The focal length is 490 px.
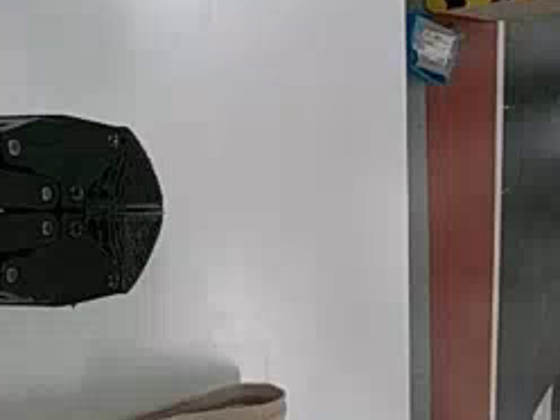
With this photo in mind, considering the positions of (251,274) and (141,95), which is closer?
(141,95)

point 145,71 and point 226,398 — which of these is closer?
point 145,71

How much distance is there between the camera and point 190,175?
0.32 m

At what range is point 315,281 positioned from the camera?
416mm

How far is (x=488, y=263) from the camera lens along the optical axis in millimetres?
2925

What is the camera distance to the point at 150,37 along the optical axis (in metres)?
0.28

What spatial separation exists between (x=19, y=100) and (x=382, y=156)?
314 mm

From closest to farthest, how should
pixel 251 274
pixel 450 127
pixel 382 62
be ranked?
pixel 251 274 → pixel 382 62 → pixel 450 127

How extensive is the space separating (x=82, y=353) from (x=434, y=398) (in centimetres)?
261.6

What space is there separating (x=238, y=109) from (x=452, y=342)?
103.91 inches

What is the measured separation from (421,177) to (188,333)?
1990 mm

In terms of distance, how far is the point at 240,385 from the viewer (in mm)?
359

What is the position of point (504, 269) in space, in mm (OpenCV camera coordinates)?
(1503, 400, 3141)

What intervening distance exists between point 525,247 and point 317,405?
345.1 centimetres

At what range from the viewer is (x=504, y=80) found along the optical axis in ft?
9.20

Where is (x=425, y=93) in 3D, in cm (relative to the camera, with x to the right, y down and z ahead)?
(65.4, -52.2, 213.8)

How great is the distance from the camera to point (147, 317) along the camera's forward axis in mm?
307

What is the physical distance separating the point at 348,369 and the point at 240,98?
27.9 cm

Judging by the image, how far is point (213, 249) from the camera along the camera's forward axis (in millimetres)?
337

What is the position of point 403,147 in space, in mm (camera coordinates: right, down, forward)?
(125, -63, 486)

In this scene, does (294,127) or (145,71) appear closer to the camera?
(145,71)

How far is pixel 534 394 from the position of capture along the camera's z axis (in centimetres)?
392.4

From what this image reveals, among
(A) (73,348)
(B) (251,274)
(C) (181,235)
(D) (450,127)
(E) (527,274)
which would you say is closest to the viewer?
(A) (73,348)
